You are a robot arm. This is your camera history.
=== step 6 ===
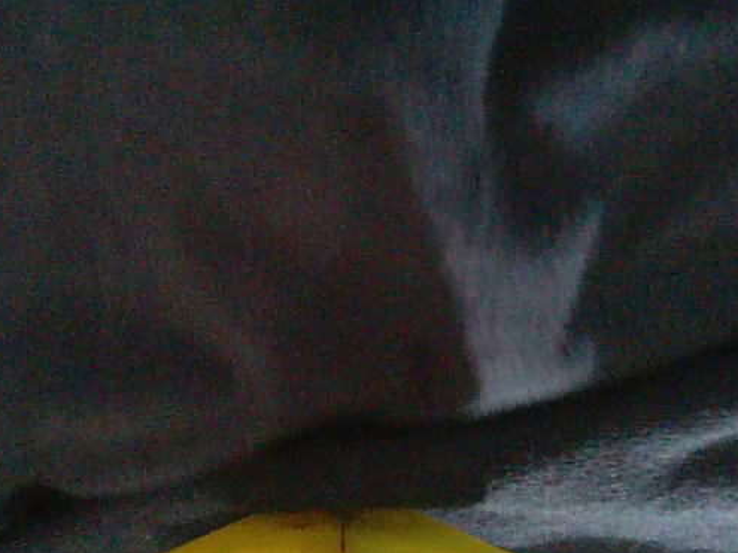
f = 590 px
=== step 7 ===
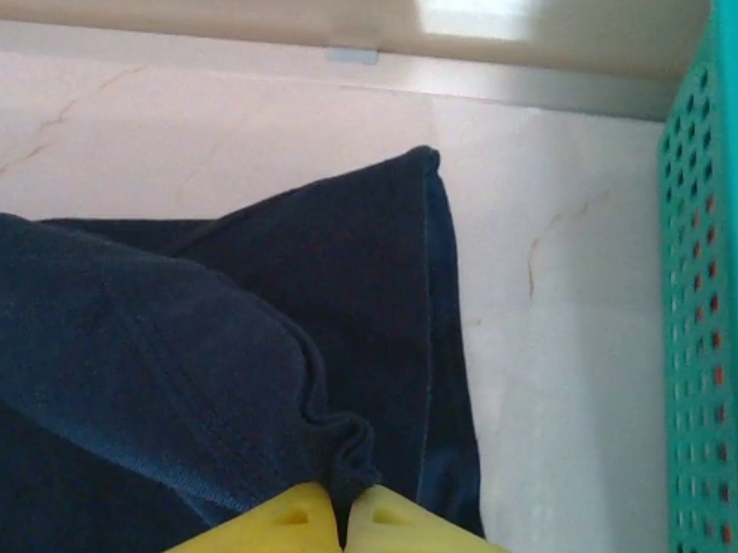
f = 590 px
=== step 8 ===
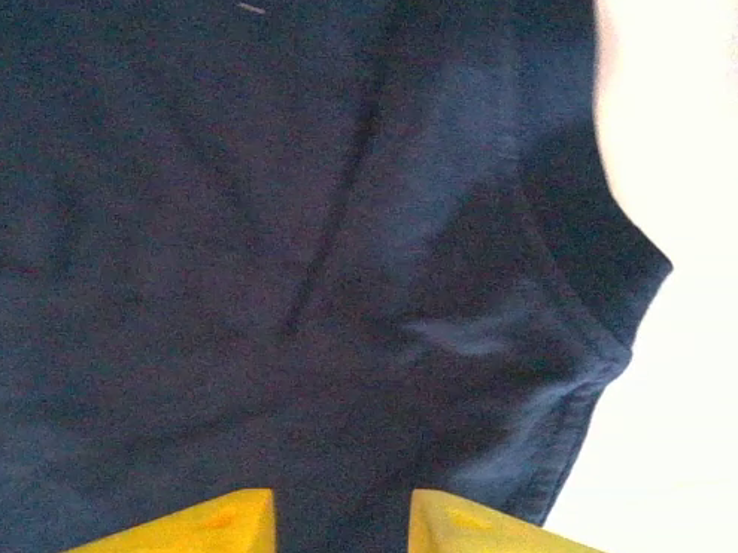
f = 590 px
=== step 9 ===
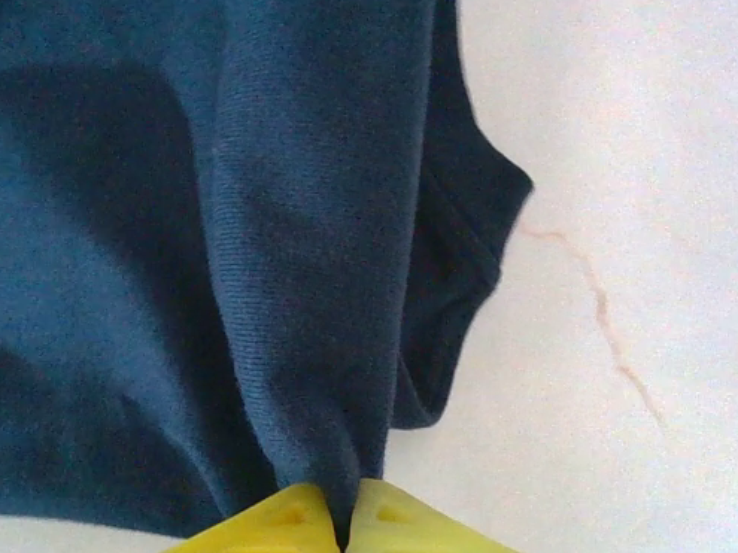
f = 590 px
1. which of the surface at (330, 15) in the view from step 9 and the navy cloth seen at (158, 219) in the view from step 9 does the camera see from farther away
navy cloth seen at (158, 219) in the view from step 9
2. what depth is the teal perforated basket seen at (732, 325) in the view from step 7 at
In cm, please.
13.4
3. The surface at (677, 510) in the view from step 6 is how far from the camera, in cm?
9.0
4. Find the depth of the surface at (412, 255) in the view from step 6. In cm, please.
7.7
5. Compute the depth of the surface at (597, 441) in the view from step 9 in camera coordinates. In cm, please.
19.3
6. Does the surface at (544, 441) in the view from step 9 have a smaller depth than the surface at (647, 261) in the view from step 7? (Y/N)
Y
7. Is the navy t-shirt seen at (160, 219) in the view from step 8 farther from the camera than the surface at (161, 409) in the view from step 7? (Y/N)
Y
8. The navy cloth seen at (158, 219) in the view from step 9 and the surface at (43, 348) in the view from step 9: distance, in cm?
4.9
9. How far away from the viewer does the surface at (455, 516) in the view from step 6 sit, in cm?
9.0
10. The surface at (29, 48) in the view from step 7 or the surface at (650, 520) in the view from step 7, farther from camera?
surface at (29, 48) in the view from step 7
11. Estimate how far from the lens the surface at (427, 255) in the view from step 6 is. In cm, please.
7.7
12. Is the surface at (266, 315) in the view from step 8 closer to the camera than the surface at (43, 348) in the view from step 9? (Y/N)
N
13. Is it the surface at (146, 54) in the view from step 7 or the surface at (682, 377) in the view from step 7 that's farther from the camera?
surface at (146, 54) in the view from step 7
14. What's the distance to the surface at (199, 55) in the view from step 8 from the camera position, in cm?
18.7
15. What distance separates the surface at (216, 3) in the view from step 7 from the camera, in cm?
27.0
